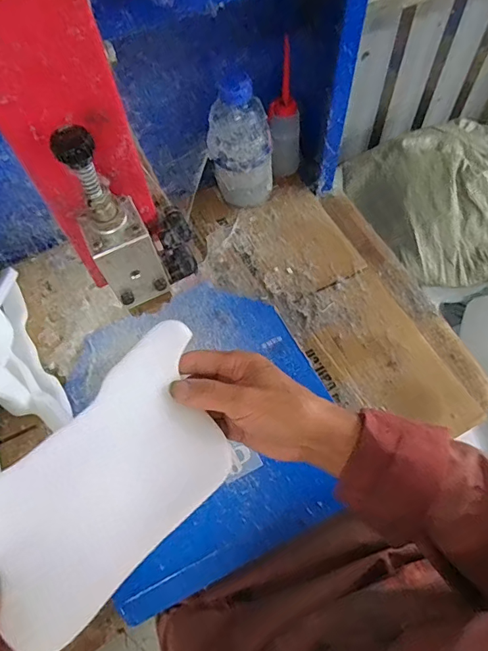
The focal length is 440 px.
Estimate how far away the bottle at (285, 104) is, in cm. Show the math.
Edge pixels: (284, 38), (296, 172)
Real size ≈ 18.9 cm
Size in pixels = √((296 − 284)² + (172 − 38)²) = 135 px
Depth = focal length × real size ÷ size in pixels = 440 × 18.9 ÷ 135 = 61.6 cm
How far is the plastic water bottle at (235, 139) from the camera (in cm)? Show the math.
Edge pixels: (227, 73), (254, 207)
Real size ≈ 18.8 cm
Size in pixels = √((254 − 227)² + (207 − 73)²) = 137 px
Depth = focal length × real size ÷ size in pixels = 440 × 18.8 ÷ 137 = 60.4 cm
